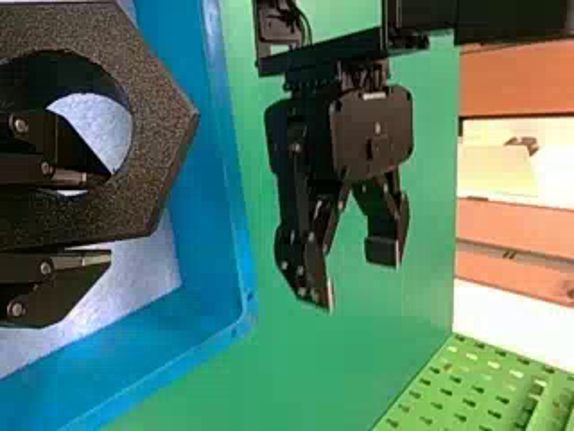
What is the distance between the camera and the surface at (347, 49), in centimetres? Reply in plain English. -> The surface at (347, 49) has a depth from the camera of 19.7 cm.
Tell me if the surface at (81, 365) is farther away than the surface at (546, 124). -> No.
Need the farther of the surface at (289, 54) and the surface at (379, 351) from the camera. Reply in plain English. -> Of the surface at (289, 54) and the surface at (379, 351), the one with the larger depth is the surface at (379, 351).
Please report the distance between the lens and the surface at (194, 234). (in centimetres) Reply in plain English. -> From the viewpoint of this photo, the surface at (194, 234) is 36.9 cm away.
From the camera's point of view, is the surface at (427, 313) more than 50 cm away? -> Yes.
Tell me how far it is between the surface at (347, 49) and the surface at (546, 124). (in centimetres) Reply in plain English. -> Between the surface at (347, 49) and the surface at (546, 124), the distance is 257.3 cm.
